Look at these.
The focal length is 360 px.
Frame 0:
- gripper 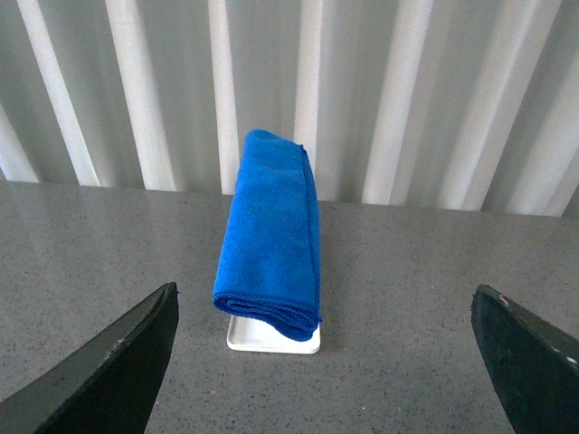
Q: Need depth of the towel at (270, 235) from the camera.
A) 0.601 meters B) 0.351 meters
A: B
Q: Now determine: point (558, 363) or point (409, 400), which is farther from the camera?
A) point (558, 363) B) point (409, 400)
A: B
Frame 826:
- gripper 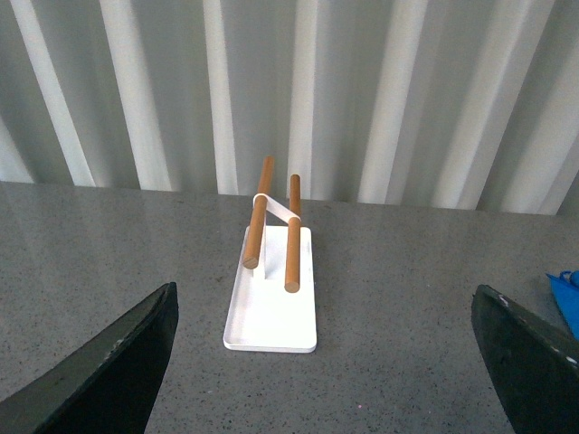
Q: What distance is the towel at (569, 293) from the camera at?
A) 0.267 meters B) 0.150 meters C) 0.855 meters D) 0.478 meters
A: D
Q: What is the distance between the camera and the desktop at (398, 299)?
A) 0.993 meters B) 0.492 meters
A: B
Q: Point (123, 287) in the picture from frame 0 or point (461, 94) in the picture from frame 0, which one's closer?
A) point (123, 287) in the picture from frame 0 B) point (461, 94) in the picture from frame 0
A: A
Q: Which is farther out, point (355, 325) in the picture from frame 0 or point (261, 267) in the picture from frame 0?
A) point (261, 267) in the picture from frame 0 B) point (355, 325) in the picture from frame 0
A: B
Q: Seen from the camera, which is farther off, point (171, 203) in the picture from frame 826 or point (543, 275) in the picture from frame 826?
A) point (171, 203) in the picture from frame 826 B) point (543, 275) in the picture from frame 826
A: A
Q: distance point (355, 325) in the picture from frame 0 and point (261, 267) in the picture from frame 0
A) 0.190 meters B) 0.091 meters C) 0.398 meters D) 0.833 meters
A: A
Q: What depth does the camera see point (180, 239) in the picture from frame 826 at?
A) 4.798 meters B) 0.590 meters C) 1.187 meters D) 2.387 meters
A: B
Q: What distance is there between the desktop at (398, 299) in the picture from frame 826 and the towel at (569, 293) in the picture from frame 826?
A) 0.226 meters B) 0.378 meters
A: A
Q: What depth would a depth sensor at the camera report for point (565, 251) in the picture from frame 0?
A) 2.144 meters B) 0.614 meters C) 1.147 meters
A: B
